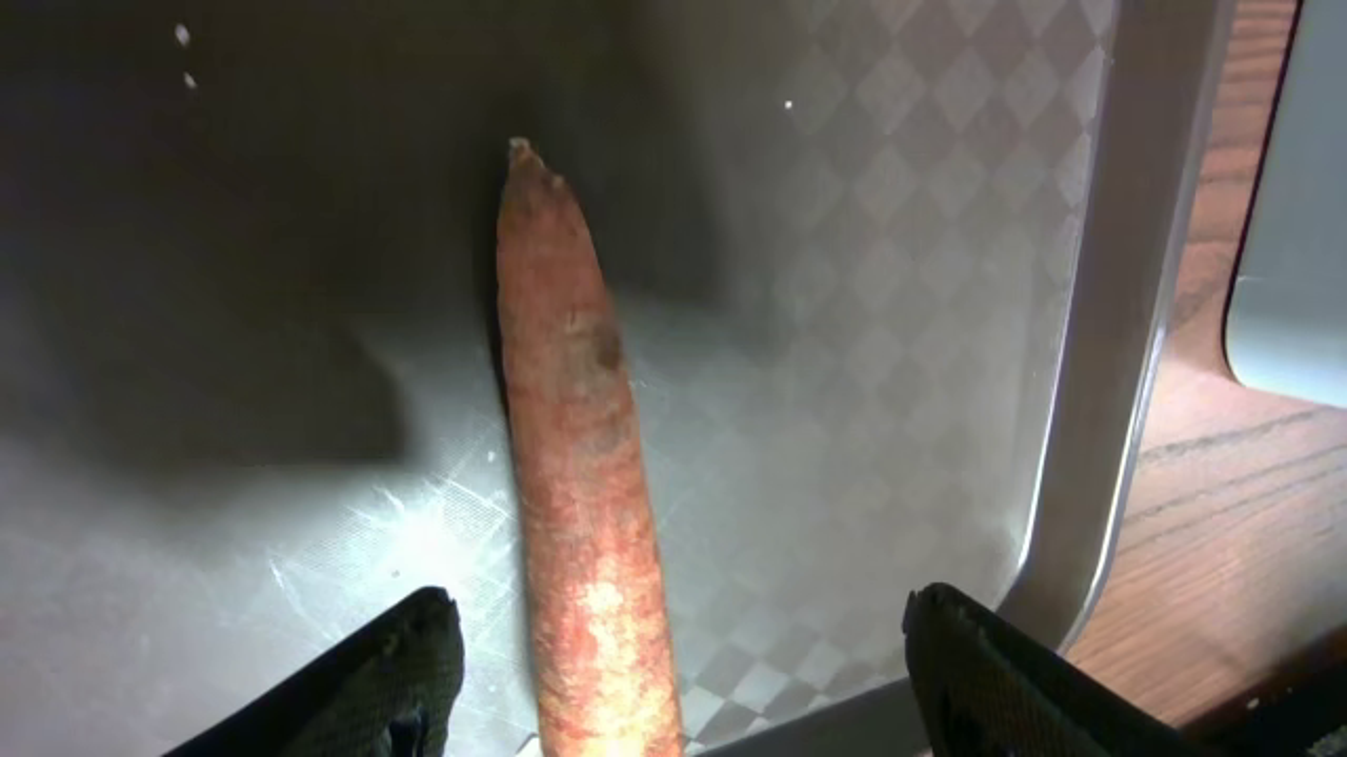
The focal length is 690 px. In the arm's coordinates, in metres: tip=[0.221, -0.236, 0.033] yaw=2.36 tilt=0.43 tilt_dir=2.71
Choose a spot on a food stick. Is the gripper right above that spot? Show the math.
Food stick: at (579, 463)
Going straight down, the gripper lands at: (627, 553)
Gap right in the image ≈ -0.008 m
Gap up in the image ≈ 0.016 m
Image right, in the arm's axes = (cos(yaw), sin(yaw)) = (cos(2.36), sin(2.36)) = (-0.710, 0.704)
Image up, in the arm's axes = (-sin(yaw), cos(yaw)) = (-0.704, -0.710)
Move = gap right × image right + gap up × image up = -0.008 × (-0.710, 0.704) + 0.016 × (-0.704, -0.710) = (-0.006, -0.017) m
Target = tip + move = (0.221, -0.236) + (-0.006, -0.017) = (0.215, -0.253) m
Length of the move = √((-0.006)² + (-0.017)²) = 0.018 m
Lined up (within 0.02 m)? 0.018 < 0.02, so yes
